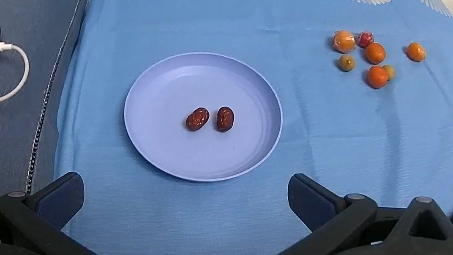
width of the lavender plate at (x=155, y=88) more than 300 millimetres?
no
left or right: which way must the lavender plate at (x=155, y=88) shift to be centred horizontally in the frame?
right
